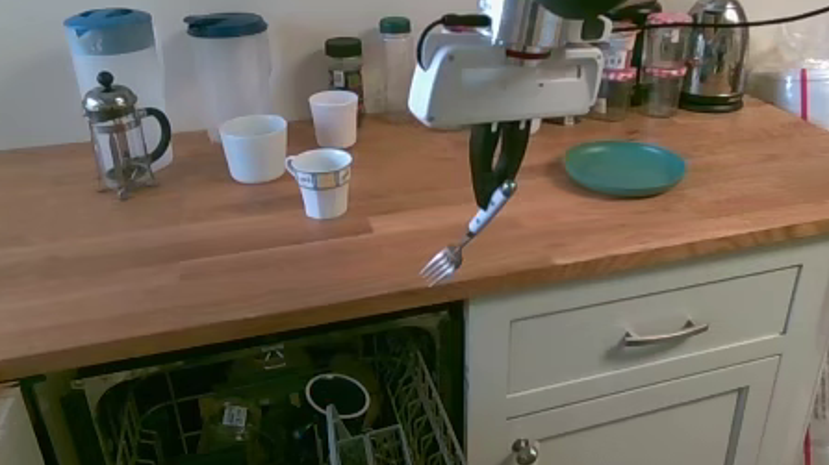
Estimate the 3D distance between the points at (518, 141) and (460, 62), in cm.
11.9
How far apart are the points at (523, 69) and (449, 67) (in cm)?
8.2
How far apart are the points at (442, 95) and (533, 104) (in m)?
0.103
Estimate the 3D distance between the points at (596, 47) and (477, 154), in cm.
15.0
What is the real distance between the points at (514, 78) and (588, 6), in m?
0.170
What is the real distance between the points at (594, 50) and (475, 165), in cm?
15.6
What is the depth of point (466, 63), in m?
0.630
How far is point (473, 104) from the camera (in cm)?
65.3
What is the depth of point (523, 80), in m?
0.671
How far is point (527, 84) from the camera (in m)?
0.675
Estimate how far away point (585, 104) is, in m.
0.724
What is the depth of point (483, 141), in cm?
69.0
